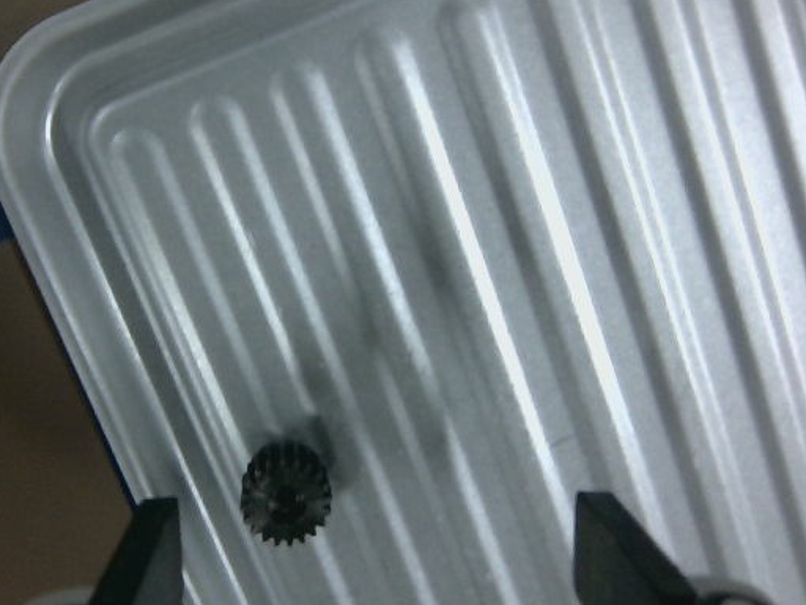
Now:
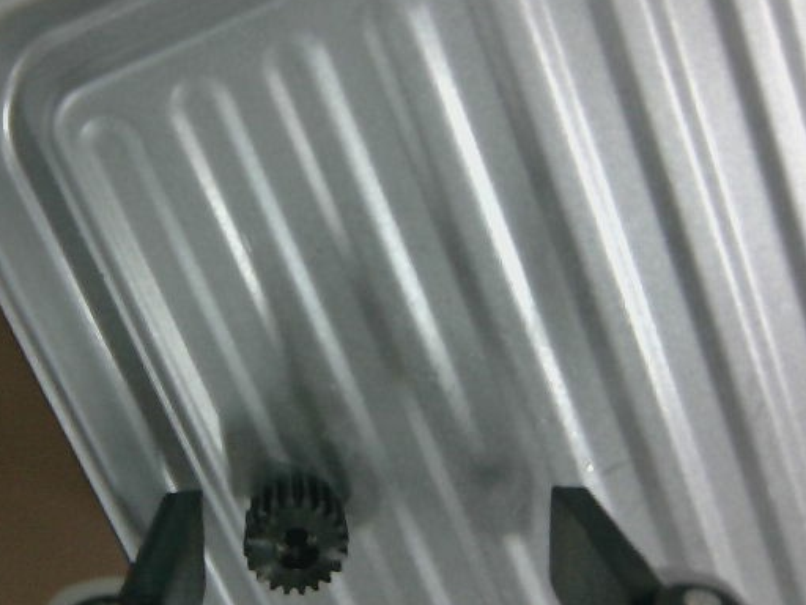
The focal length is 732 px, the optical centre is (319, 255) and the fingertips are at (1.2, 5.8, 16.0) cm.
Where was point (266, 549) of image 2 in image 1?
[262, 500]
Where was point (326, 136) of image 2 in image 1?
[321, 148]
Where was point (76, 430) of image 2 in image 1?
[98, 400]
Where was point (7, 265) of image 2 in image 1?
[44, 253]
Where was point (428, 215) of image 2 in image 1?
[406, 217]
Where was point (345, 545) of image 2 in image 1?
[328, 504]
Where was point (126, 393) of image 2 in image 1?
[142, 368]
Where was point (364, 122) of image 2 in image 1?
[354, 137]
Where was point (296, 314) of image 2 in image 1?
[292, 301]
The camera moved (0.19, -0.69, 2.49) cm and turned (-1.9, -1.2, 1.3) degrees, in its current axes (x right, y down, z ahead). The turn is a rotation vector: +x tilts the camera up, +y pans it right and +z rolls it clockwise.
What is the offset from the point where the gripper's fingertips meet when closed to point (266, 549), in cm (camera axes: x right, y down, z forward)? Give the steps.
Match in image 1: (262, 500)
Lens distortion: small
With the camera's turn undone = (262, 500) rotated by (1.9, 1.2, -1.3) degrees = (283, 474)
Disparity in y = 474 - 549 = -75 px
Pixels from centre = 474 - 255 = 219 px
Depth = (focal length * move down - pixels from centre * move ahead) / disparity = (732 * (-0.69) - 219 * 2.49) / (-75) = (-505.08 - 545.31) / (-75) = -1050.39 / (-75) = 14.0 cm
Right of the camera = (x - centre x) * depth / focal length = (266 - 319) * 14.0 / 732 = -1.0 cm
Down from the camera = (y - centre y) * depth / focal length = (549 - 255) * 14.0 / 732 = 5.6 cm
From the fingertips = (right, down, depth) - fingertips = (-1.0, 5.6, 14.0) - (1.2, 5.8, 16.0) = (-2.2, -0.2, -2.0) cm
Between the fingers? maybe
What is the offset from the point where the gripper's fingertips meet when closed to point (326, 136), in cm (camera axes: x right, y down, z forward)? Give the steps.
Match in image 1: (321, 148)
Lens distortion: small
With the camera's turn undone = (321, 148) rotated by (1.9, 1.2, -1.3) degrees = (334, 123)
Disparity in y = 123 - 136 = -13 px
Pixels from centre = 123 - 255 = -132 px
Depth = (focal length * move down - pixels from centre * move ahead) / disparity = (732 * (-0.69) - (-132) * 2.49) / (-13) = (-505.08 - (-328.68)) / (-13) = -176.4 / (-13) = 13.6 cm
Right of the camera = (x - centre x) * depth / focal length = (326 - 319) * 13.6 / 732 = 0.1 cm
Down from the camera = (y - centre y) * depth / focal length = (136 - 255) * 13.6 / 732 = -2.2 cm
From the fingertips = (right, down, depth) - fingertips = (0.1, -2.2, 13.6) - (1.2, 5.8, 16.0) = (-1.1, -8.0, -2.4) cm
Between the fingers? no
